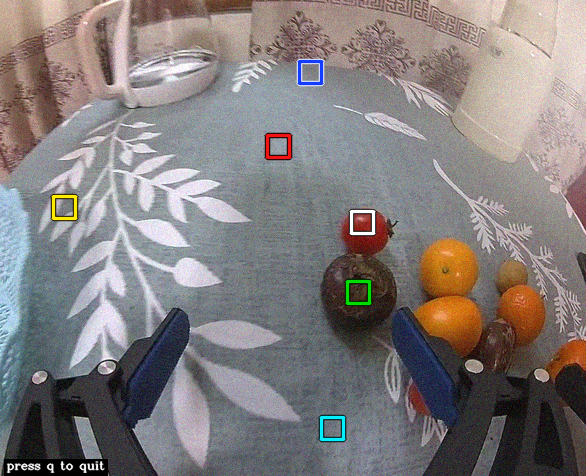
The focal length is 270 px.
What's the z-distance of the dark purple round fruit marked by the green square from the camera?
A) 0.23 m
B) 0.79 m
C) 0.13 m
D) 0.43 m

C)

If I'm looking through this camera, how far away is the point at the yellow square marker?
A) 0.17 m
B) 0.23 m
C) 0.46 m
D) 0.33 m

A)

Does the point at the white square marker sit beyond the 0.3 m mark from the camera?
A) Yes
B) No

B)

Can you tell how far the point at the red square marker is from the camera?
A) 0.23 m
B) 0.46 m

A)

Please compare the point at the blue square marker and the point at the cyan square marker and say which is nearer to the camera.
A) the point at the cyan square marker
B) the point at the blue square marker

A)

